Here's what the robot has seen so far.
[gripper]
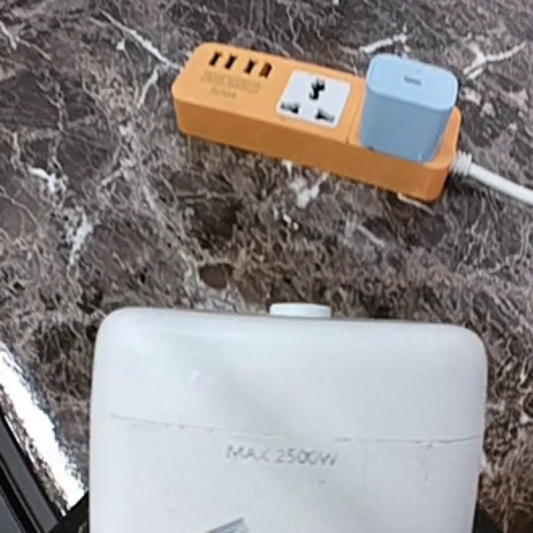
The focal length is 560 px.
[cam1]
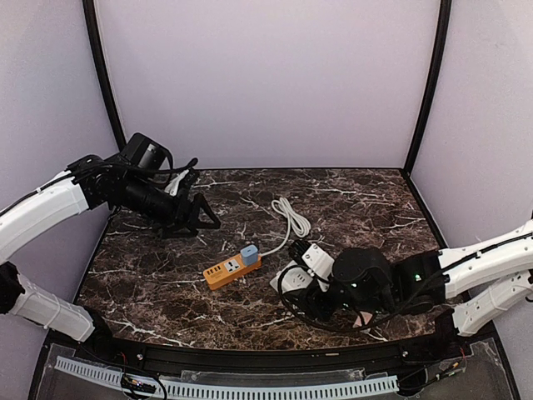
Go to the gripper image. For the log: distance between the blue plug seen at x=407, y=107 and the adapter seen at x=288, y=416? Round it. 20 cm
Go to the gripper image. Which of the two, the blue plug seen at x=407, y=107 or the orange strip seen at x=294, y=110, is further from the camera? The orange strip
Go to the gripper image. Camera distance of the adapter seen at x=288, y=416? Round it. 7 cm
